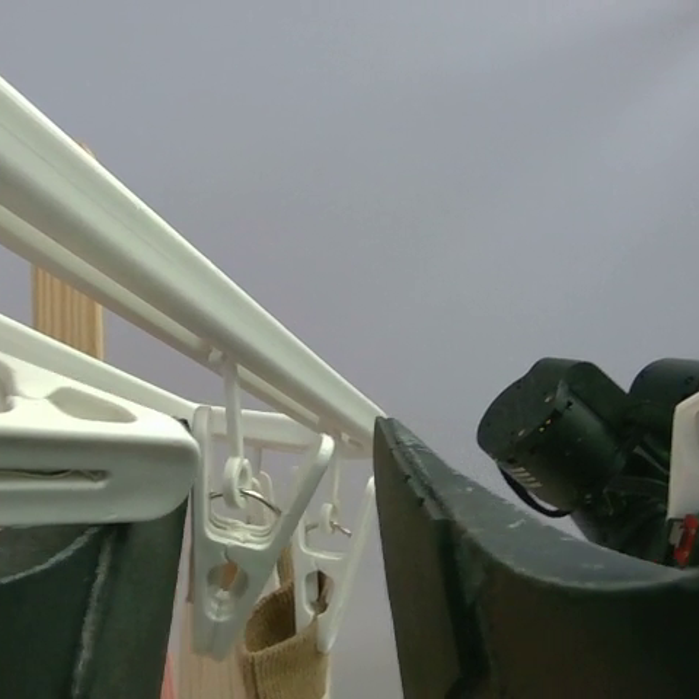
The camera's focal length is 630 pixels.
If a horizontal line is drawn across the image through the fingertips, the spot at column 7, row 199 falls above it.
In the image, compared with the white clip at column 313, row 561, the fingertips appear higher.
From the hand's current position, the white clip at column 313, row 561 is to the right.
